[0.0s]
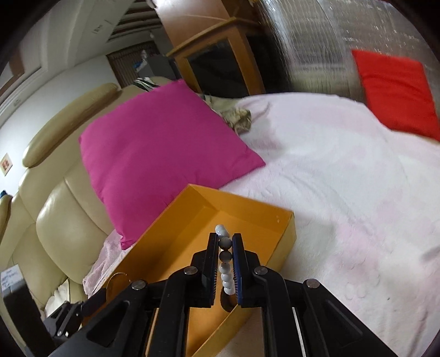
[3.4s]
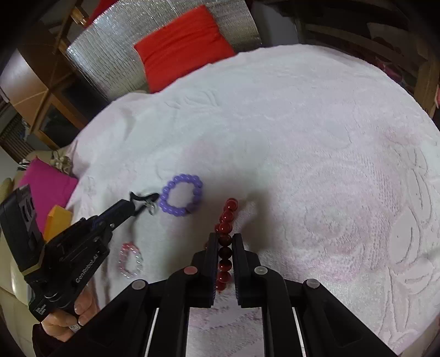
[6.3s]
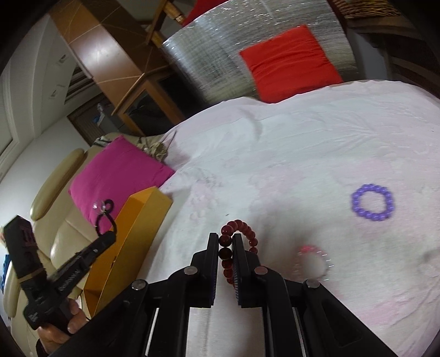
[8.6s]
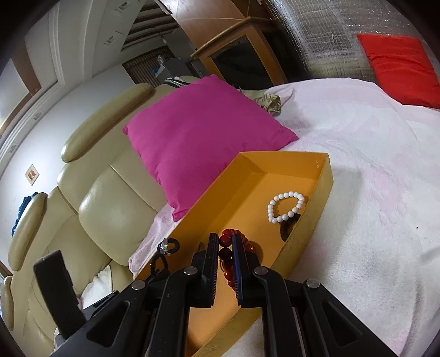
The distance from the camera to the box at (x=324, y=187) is 8.2 inches.
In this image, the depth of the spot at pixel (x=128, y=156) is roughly 19.0 inches.
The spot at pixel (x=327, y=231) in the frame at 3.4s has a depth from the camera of 4.5 inches.
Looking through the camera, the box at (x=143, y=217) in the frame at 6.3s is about 13.6 inches away.
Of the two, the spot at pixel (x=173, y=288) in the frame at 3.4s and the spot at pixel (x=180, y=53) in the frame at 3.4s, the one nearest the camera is the spot at pixel (x=173, y=288) in the frame at 3.4s.
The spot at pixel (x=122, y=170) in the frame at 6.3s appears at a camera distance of 21.6 inches.
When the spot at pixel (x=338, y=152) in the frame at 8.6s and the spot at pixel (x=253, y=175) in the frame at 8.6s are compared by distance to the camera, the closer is the spot at pixel (x=338, y=152) in the frame at 8.6s.
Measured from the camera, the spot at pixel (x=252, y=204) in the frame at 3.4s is 6.0 inches away.
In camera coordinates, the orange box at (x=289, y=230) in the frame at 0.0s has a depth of 6.8 inches.
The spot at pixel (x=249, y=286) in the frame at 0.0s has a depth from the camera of 2.9 inches.
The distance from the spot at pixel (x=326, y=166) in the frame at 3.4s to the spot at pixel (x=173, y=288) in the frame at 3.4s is 6.3 inches.
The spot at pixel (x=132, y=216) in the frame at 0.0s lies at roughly 11.9 inches from the camera.
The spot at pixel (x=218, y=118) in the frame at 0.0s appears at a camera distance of 15.5 inches.
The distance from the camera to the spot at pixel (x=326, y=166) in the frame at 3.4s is 5.5 inches.
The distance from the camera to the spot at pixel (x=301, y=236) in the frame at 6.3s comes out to 7.1 inches.
